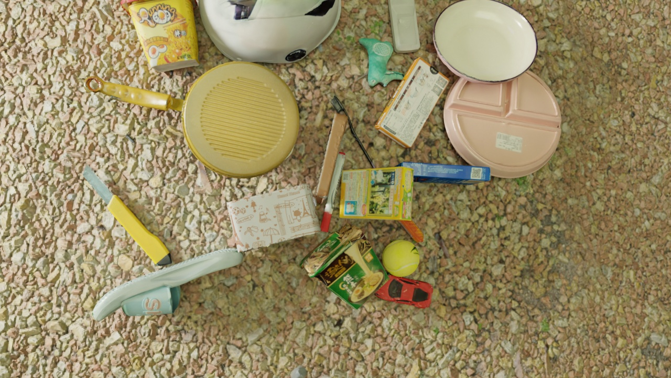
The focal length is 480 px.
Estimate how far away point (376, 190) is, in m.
0.81
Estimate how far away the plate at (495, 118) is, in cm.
89.5
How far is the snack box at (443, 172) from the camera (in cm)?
85.8
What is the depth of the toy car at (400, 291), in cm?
86.4
